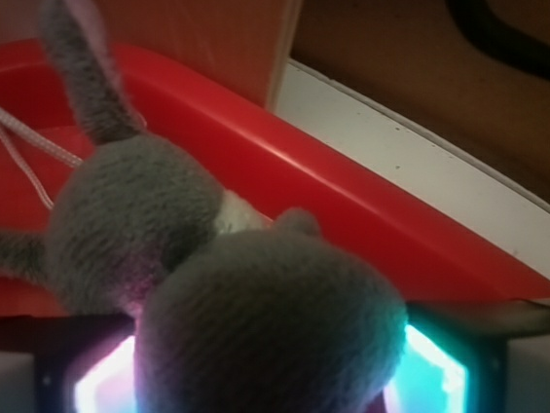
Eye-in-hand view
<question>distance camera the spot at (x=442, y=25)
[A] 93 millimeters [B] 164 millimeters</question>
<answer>[A]</answer>
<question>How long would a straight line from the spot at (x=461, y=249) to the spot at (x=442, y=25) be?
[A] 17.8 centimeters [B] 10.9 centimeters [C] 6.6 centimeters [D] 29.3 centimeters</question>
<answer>[C]</answer>
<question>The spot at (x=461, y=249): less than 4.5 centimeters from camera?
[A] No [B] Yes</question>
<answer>[A]</answer>
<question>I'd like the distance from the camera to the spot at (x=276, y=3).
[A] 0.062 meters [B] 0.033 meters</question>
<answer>[A]</answer>
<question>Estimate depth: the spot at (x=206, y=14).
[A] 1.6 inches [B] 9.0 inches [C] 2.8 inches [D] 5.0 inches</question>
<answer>[C]</answer>
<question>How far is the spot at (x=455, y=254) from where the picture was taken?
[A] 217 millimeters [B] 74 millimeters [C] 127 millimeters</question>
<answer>[B]</answer>
